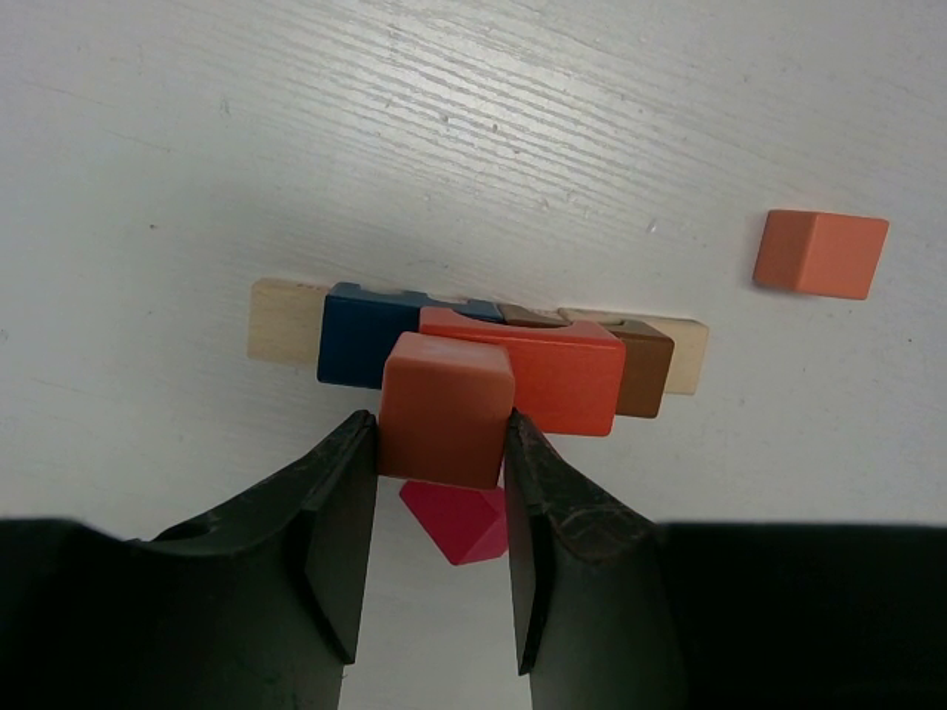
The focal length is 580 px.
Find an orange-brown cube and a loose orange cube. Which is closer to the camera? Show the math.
Orange-brown cube: at (447, 398), depth ≈ 13.6 cm
Loose orange cube: at (820, 253), depth ≈ 20.9 cm
Depths: 13.6 < 20.9
Answer: orange-brown cube
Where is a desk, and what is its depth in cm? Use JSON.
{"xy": [592, 120], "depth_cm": 21.9}
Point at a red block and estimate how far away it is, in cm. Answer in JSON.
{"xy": [459, 525], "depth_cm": 23.7}
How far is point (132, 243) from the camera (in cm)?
21.9
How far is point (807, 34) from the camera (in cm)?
21.5
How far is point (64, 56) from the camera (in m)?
0.20
